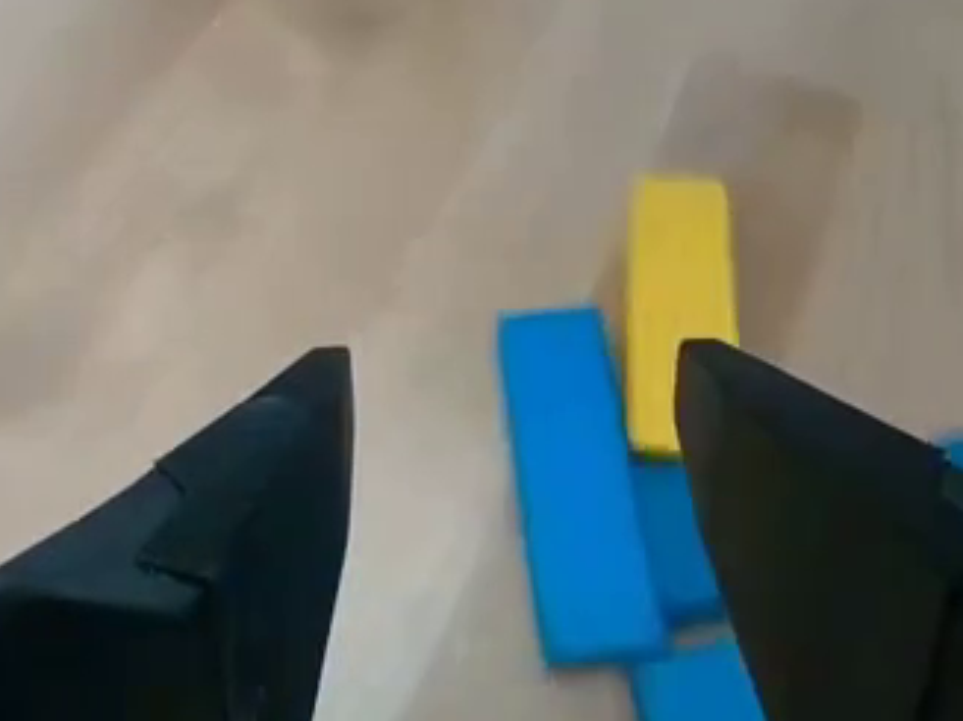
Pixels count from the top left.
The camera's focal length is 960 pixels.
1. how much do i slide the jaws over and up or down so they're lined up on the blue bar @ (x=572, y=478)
Getting the TCP in line with the blue bar @ (x=572, y=478) takes 2 cm right and 6 cm down.
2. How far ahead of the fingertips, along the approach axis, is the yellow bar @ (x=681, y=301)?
In the pointing direction, the distance still to close between the jaws and the yellow bar @ (x=681, y=301) is 11 cm.
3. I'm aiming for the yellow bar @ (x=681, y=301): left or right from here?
The yellow bar @ (x=681, y=301) lies to the gripper's right.
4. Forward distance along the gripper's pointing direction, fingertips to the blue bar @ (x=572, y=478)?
Projected onto the approach axis, the distance from the fingertips to the blue bar @ (x=572, y=478) comes to 8 cm.
